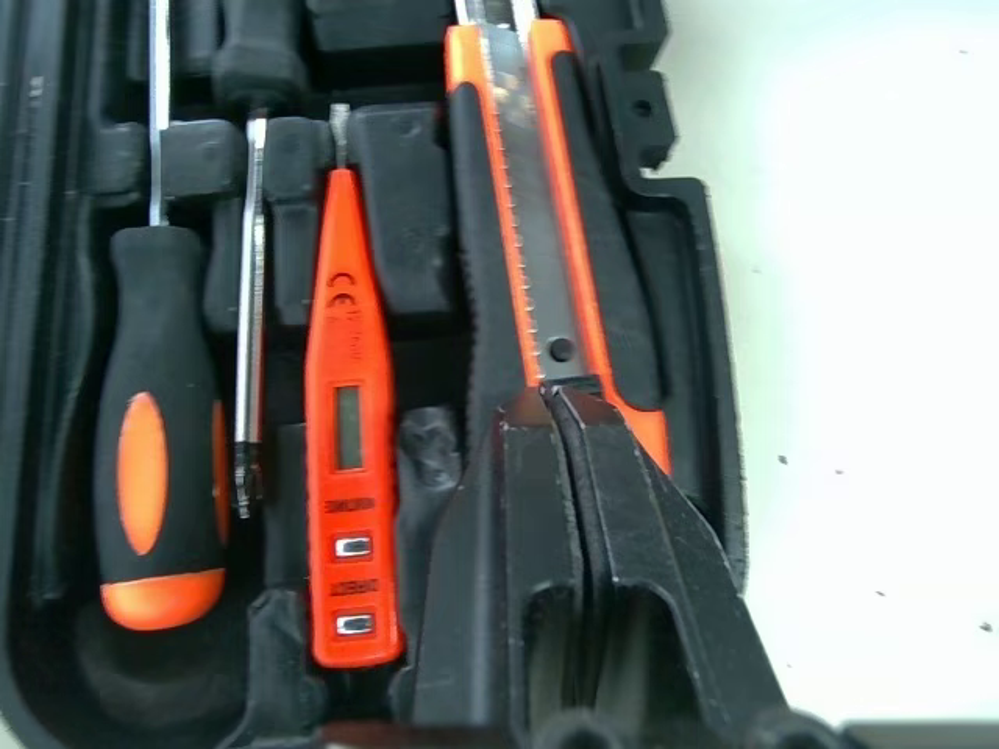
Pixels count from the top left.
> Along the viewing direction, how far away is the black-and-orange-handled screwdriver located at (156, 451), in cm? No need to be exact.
~12 centimetres
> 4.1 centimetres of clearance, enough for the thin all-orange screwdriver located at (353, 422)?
Yes
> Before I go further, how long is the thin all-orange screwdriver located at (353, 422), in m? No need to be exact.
~0.12 metres
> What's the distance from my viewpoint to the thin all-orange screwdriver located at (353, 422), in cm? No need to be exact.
~12 centimetres
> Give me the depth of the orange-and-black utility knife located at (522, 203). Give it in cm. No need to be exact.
~13 centimetres
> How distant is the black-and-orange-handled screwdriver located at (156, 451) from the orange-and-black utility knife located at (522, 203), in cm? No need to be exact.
~9 centimetres
